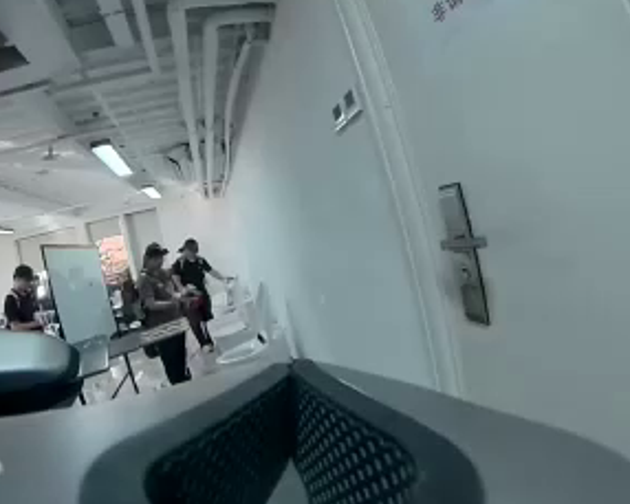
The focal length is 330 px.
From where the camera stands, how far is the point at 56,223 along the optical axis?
3.614 meters

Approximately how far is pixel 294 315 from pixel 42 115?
8.534ft

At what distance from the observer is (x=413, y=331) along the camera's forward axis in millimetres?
1056

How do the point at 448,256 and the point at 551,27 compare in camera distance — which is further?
the point at 448,256

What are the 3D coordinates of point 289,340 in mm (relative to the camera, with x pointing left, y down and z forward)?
(235, 837, 3126)

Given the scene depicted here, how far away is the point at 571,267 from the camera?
19.59 inches

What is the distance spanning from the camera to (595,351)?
480mm

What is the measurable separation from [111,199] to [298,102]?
3288 mm

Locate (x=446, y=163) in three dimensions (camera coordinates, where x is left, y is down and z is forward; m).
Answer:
(-0.305, -0.198, 0.725)

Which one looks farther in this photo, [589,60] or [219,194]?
[219,194]

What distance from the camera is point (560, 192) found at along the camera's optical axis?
478 millimetres

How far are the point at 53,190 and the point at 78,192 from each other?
0.980 feet

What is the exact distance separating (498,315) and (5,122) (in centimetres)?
330.9

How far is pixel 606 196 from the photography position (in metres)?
0.403

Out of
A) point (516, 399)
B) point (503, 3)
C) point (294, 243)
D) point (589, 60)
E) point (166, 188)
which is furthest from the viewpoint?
point (166, 188)

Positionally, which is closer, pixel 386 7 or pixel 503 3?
pixel 503 3

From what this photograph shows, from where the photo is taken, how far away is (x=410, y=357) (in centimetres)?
111.7

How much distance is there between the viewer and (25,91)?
147.1cm

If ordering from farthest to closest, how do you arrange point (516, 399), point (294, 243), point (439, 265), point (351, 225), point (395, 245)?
point (294, 243) > point (351, 225) > point (395, 245) > point (439, 265) > point (516, 399)

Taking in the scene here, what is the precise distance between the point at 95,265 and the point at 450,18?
3.333m

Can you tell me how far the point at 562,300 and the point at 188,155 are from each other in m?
3.517

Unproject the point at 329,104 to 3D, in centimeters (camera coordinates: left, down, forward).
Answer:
(-5.7, -54.8, 116.1)

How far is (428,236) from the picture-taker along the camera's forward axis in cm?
86.2
